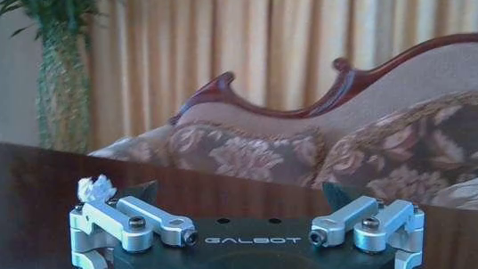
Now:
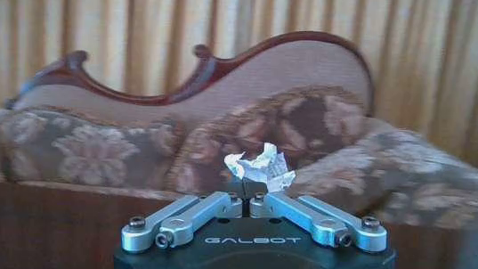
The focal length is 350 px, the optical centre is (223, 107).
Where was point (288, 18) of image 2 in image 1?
[436, 21]
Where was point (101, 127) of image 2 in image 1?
[248, 139]
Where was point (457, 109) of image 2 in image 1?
out of view
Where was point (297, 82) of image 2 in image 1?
[451, 89]
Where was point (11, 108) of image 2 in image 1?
[175, 123]
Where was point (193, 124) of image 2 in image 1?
[335, 135]
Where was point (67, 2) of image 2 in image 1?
[214, 31]
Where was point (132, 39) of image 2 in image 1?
[271, 59]
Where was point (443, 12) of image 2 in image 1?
out of view
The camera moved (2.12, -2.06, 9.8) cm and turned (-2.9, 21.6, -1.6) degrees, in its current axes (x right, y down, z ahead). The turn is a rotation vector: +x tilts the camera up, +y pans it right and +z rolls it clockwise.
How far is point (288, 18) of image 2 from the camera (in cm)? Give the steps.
Same point in image 1: (436, 21)
Lens distortion: small
Corrected for the turn = (436, 21) rotated by (2.9, -21.6, 1.6) degrees = (287, 18)
Shift in x = 287 − 288 = -1 px, too small to triangulate
Depth by eye ≈ 207.9 cm
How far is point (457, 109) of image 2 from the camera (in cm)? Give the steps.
Same point in image 1: out of view, so can't triangulate
Depth by eye ≈ 218.9 cm
